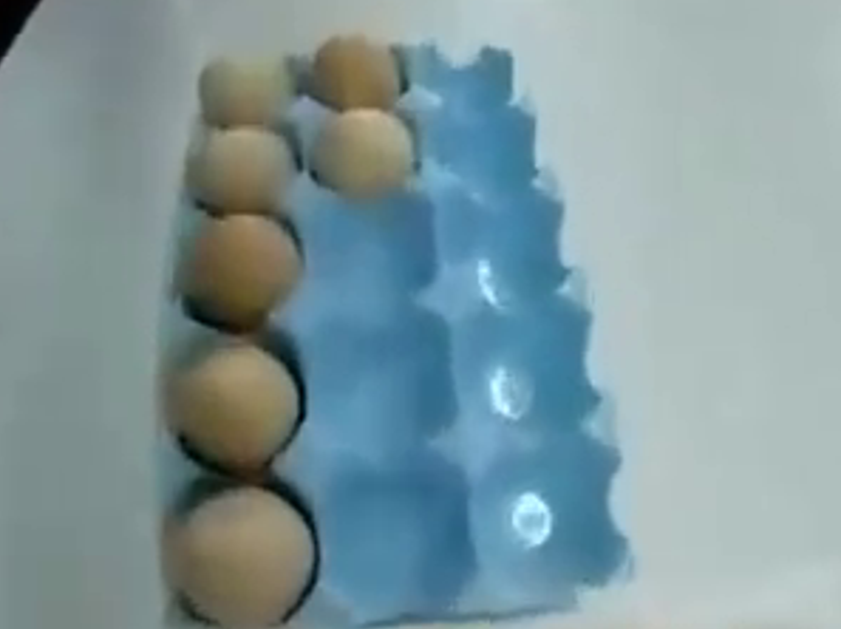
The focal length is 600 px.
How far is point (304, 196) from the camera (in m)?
0.201
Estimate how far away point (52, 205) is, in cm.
23.8
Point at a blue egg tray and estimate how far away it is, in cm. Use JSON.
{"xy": [448, 466], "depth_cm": 17.7}
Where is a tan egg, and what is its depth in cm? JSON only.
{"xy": [239, 551], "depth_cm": 15.0}
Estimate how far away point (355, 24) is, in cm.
29.1
